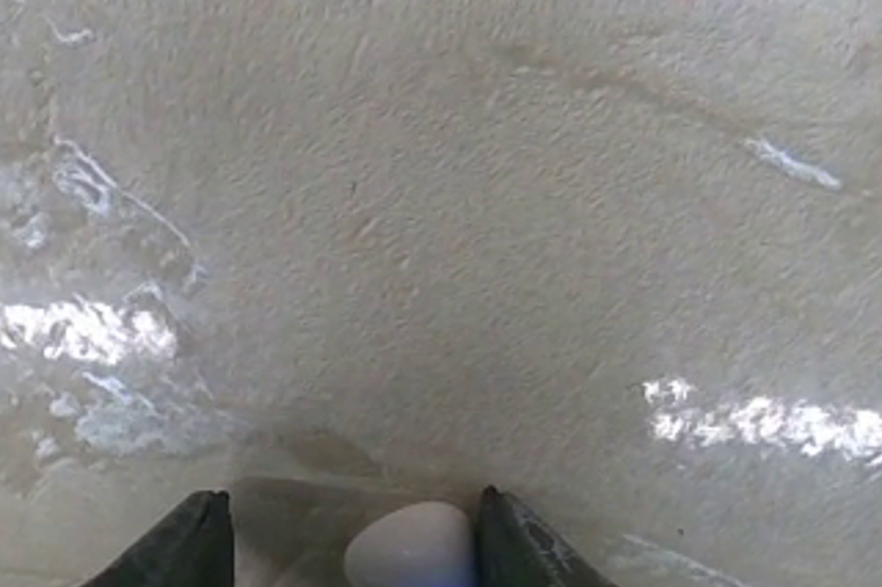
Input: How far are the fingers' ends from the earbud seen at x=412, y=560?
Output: 0.010 m.
